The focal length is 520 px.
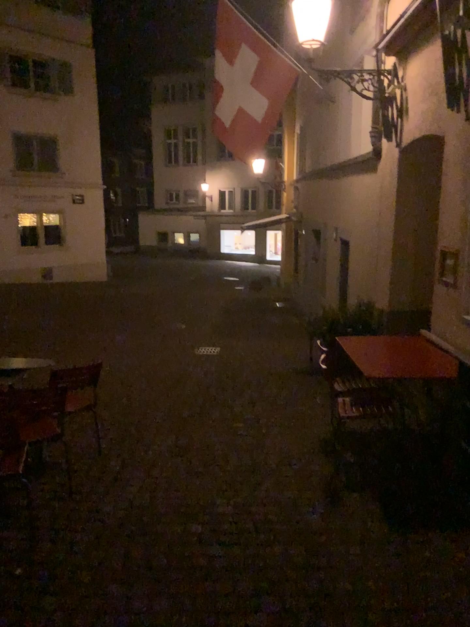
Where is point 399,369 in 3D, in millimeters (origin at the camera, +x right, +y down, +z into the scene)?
(1217, 466, 3840)

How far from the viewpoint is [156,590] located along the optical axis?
2373 millimetres

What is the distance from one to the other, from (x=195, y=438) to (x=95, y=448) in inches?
31.6

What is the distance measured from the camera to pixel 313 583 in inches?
94.6

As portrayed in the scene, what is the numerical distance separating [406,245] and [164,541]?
3.43 meters

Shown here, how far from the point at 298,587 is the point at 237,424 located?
7.52 ft

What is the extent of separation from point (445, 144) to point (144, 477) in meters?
3.55

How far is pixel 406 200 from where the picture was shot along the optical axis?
4.83m

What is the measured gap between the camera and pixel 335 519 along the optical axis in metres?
2.96

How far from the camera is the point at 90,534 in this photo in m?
2.87

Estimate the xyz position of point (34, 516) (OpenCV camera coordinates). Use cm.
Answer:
(-115, 121, 300)

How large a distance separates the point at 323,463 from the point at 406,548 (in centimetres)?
111

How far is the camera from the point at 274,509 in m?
3.09

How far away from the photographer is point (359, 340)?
4.53 m

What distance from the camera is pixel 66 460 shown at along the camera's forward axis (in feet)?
12.6

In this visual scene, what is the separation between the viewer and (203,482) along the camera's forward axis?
3.48 m

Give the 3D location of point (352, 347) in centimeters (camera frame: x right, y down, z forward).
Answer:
(100, 35, 440)
